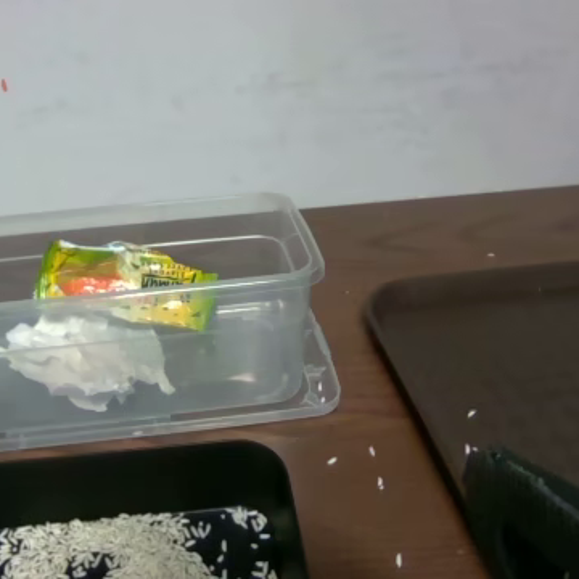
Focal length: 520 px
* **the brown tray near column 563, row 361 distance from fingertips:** 0.347 metres
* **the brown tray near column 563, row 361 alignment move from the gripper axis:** right 0.231 metres; down 0.127 metres
